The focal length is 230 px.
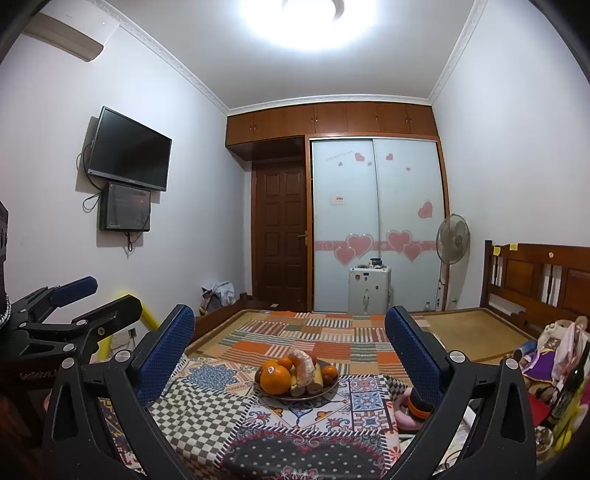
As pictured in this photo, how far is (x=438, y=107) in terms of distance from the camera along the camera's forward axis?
70.94 inches

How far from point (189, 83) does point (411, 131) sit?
245.4 centimetres

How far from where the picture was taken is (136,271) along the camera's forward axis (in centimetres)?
135.1

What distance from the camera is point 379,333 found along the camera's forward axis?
1170 millimetres

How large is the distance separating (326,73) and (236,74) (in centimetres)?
92.8

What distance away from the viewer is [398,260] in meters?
2.18

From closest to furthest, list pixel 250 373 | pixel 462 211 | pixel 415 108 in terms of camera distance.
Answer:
pixel 250 373, pixel 462 211, pixel 415 108

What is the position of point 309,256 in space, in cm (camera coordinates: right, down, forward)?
(22.3, 11.4, 238.5)

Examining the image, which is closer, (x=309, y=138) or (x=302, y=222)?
(x=309, y=138)

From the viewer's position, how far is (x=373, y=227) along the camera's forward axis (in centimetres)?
226.0

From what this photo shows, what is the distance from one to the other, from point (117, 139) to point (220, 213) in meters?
1.63

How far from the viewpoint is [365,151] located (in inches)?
88.87

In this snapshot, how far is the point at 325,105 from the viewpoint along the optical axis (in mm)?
2311

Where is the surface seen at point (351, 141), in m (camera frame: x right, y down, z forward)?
(0.706, -1.161, 2.294)

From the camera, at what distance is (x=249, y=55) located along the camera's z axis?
154.1 centimetres

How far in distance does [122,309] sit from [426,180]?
2654 millimetres

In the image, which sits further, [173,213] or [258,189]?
[258,189]
